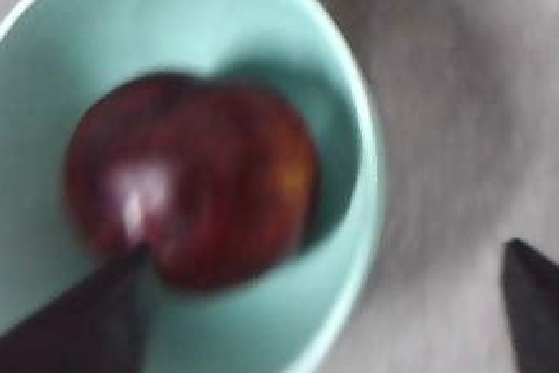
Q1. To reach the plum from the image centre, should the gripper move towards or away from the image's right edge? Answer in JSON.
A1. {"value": "away from"}

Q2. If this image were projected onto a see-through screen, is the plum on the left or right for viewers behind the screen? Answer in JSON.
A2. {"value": "right"}

